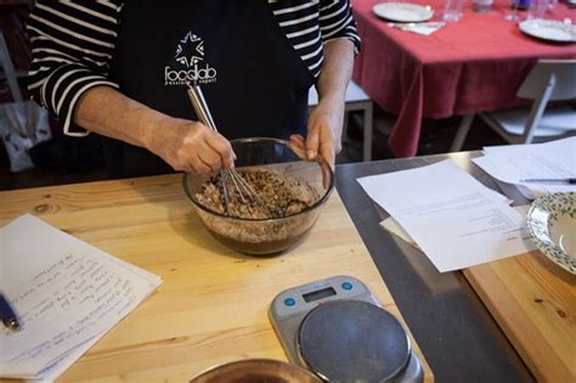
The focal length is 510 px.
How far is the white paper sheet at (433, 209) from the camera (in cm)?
84.0
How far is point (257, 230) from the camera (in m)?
0.723
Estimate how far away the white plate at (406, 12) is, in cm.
204.5
